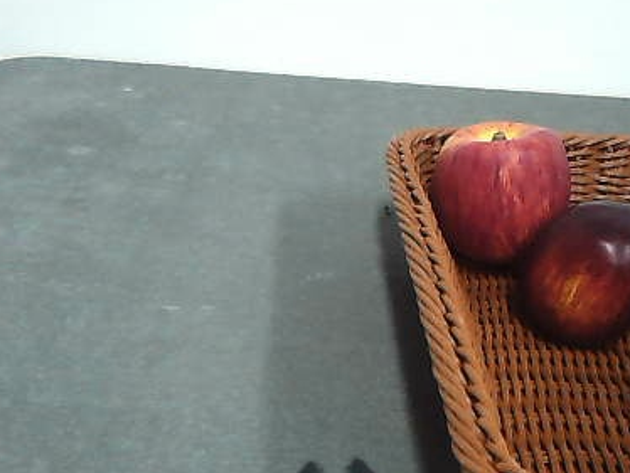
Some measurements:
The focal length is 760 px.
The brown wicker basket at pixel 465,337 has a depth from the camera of 25 centimeters.
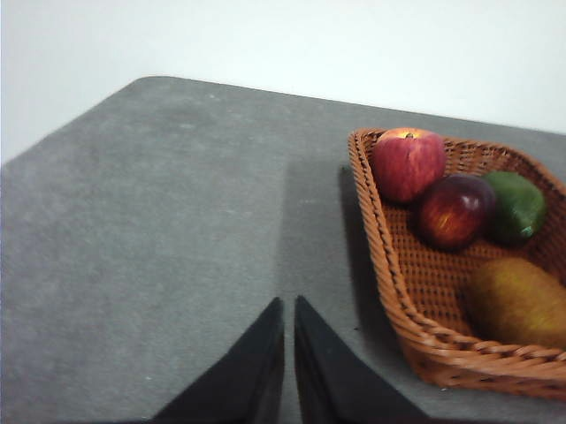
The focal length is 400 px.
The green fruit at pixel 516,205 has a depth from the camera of 34 centimeters.
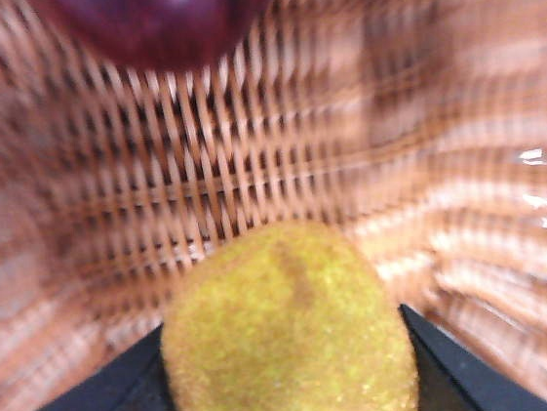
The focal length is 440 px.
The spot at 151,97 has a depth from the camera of 15 centimeters.
